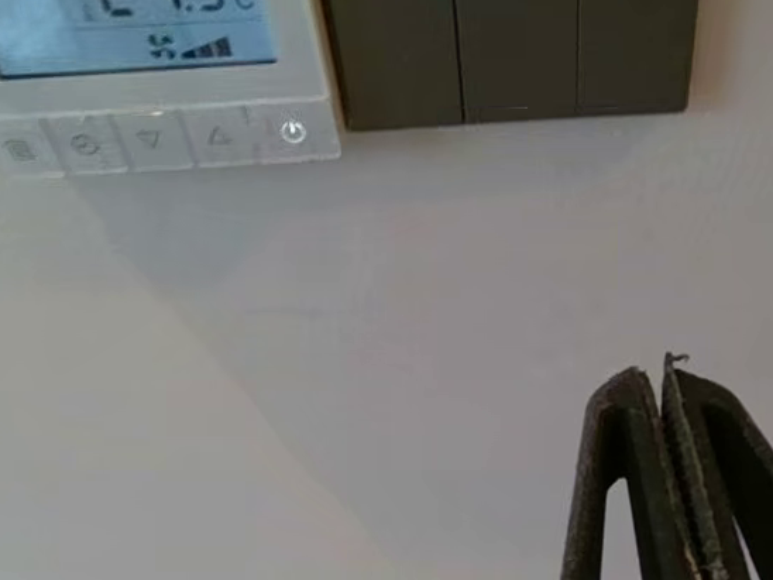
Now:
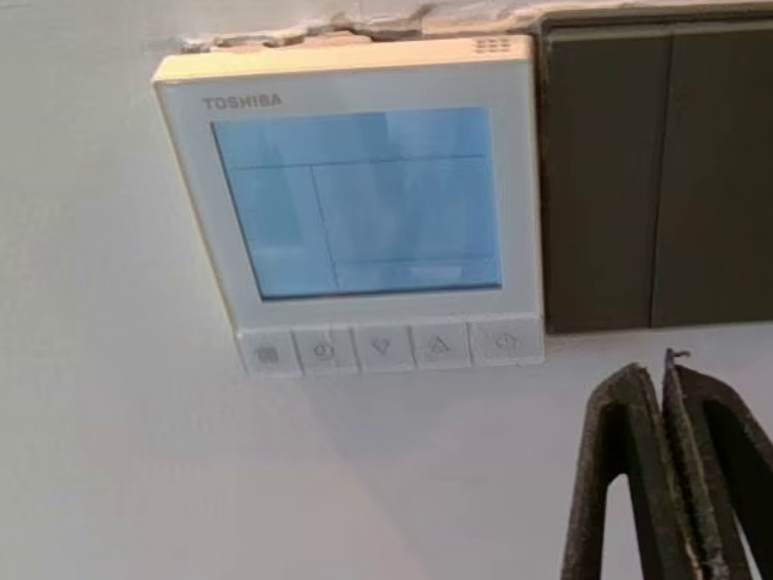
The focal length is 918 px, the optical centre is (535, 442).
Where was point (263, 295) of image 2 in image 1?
out of view
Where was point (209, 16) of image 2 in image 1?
out of view
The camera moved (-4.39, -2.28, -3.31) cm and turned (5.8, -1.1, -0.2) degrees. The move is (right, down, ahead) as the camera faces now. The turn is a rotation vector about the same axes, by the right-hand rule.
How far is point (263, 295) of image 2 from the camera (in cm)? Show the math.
In image 1: out of view, so can't triangulate
Estimated depth ≈ 24.6 cm
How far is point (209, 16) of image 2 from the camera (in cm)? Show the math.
In image 1: out of view, so can't triangulate
Estimated depth ≈ 23.8 cm
